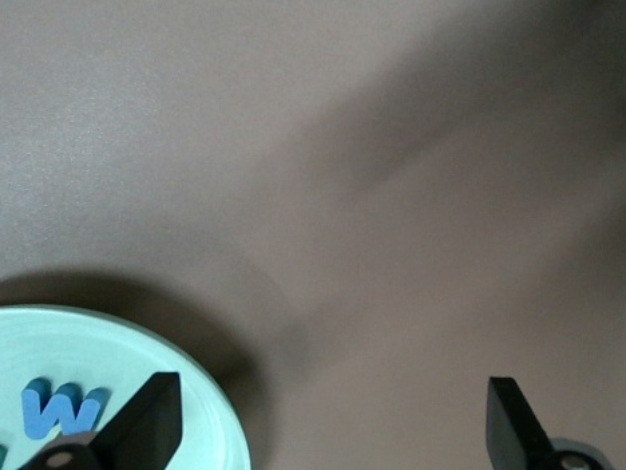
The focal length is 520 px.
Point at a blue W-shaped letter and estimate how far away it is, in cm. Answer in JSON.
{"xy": [76, 414], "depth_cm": 27.3}
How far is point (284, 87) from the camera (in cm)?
24.3
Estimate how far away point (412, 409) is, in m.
0.311
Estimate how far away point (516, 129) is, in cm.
26.4
